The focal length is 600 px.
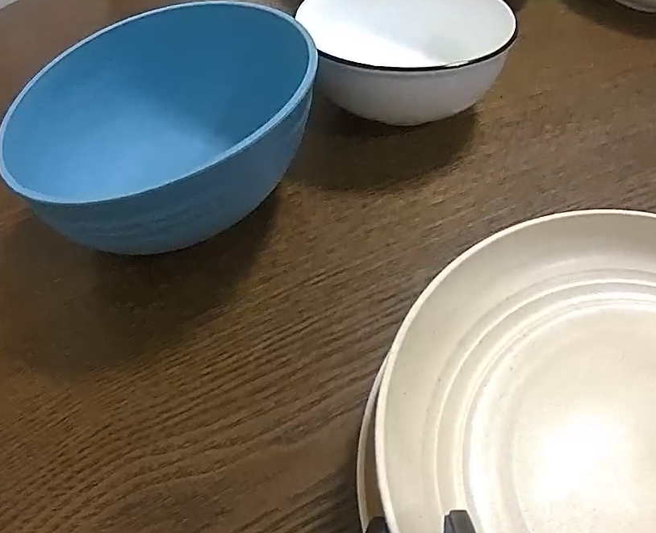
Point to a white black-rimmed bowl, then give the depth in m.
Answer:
(410, 46), 0.348 m

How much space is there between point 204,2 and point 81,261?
14.7 cm

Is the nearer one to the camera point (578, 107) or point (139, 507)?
point (139, 507)

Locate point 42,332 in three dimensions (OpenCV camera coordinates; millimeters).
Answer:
(-137, 25, 265)

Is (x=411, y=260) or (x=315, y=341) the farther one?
(x=411, y=260)

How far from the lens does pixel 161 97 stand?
0.316 m

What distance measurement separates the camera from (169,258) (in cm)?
28.3

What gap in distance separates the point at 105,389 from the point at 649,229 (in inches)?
9.09

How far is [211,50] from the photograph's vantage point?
12.02 inches

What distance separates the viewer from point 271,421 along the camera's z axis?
22.8 cm

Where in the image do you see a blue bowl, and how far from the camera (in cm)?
(160, 118), 31.7 cm

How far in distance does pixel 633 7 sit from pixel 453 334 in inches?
15.61

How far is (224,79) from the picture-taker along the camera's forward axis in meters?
0.310

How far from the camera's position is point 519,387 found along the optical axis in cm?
18.9

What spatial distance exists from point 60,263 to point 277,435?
15.2cm

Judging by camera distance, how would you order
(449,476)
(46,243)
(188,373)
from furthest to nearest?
(46,243) → (188,373) → (449,476)

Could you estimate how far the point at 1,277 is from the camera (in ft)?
0.952

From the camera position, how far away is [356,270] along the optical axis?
269 mm

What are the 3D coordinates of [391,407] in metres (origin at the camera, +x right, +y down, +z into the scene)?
(0.018, 0.039, 0.165)
